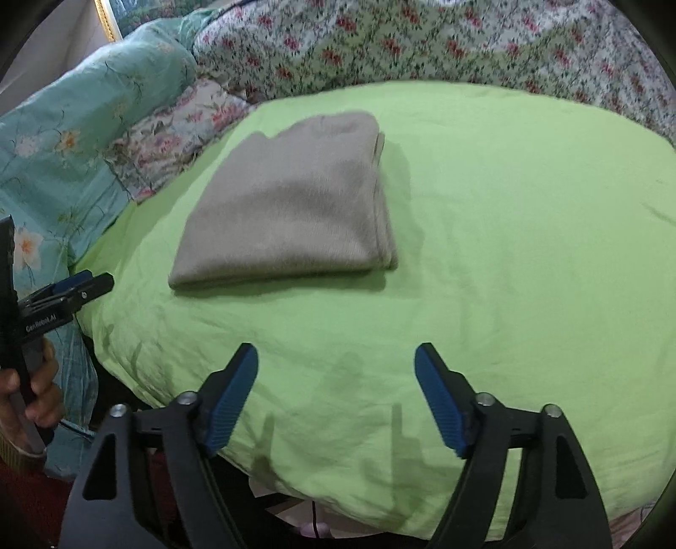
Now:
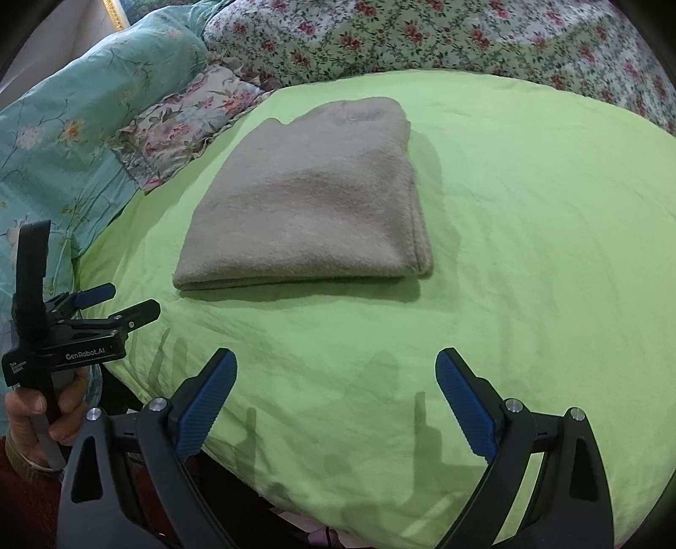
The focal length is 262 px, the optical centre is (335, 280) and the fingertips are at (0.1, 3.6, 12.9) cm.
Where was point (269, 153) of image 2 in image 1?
[254, 164]
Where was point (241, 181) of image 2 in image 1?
[229, 190]
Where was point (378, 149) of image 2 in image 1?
[349, 159]
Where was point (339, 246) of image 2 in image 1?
[314, 245]
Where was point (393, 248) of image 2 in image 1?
[359, 245]
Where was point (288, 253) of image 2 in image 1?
[271, 252]
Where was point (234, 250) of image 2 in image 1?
[224, 252]
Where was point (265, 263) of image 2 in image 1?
[250, 261]
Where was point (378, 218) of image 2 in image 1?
[347, 220]
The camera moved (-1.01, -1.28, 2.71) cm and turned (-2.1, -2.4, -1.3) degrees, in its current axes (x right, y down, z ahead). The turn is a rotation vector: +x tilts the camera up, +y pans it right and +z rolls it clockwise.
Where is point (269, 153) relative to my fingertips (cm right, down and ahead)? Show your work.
Match in image 1: (254, 164)
Lens distortion: too large to triangulate
Estimated depth ≈ 25.1 cm
Right of the camera ≈ -7.1 cm
Down from the camera ≈ -13.7 cm
From the fingertips = (right, down, depth) − fingertips = (-7.1, -13.7, 25.1) − (0.1, 3.6, 12.9) = (-7.2, -17.3, 12.2) cm
Would the fingertips close on that exact spot? no
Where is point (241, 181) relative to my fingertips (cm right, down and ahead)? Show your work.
Match in image 1: (229, 190)
Lens distortion: too large to triangulate
Estimated depth ≈ 23.5 cm
Right of the camera ≈ -9.4 cm
Down from the camera ≈ -9.9 cm
From the fingertips = (right, down, depth) − fingertips = (-9.4, -9.9, 23.5) − (0.1, 3.6, 12.9) = (-9.5, -13.5, 10.6) cm
Would the fingertips close on that exact spot? no
